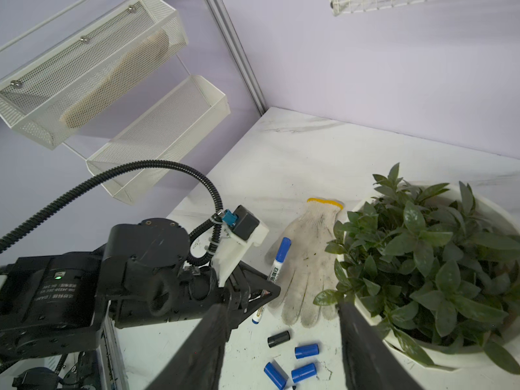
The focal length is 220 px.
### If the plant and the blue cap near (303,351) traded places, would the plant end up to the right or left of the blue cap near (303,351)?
left

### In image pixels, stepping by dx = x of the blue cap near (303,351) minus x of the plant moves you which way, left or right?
left

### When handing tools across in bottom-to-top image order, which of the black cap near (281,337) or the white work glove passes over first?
the black cap

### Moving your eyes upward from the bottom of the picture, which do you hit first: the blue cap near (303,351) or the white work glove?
the blue cap

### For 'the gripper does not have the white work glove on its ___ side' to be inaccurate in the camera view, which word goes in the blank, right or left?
right

